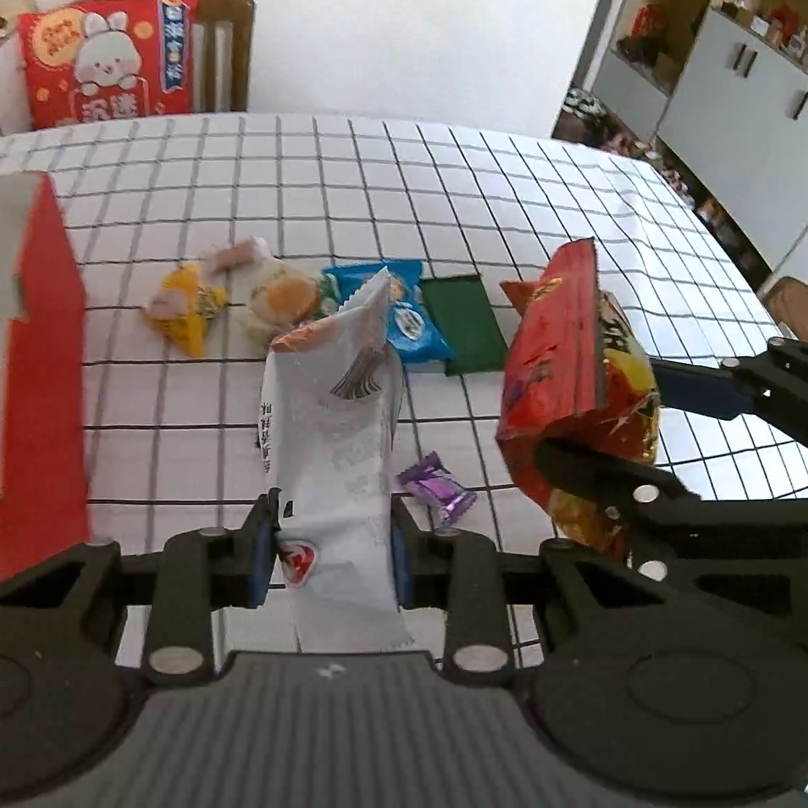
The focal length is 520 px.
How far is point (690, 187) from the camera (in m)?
1.89
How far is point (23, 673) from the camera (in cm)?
5.1
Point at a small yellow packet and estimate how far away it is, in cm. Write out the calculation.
Location: (182, 308)
Edge pixels: (167, 337), (209, 285)
Size in pixels = √((209 − 167)² + (337 − 285)²) = 67 px
True size ≈ 4.2 cm
Depth = focal length × true size / size in pixels = 520 × 4.2 / 67 = 32.6 cm
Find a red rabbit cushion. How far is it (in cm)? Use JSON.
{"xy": [101, 60], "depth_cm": 76.0}
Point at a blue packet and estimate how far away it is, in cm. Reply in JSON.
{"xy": [413, 332], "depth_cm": 30.7}
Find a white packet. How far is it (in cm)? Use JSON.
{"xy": [332, 386], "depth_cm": 15.4}
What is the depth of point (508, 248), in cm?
40.9
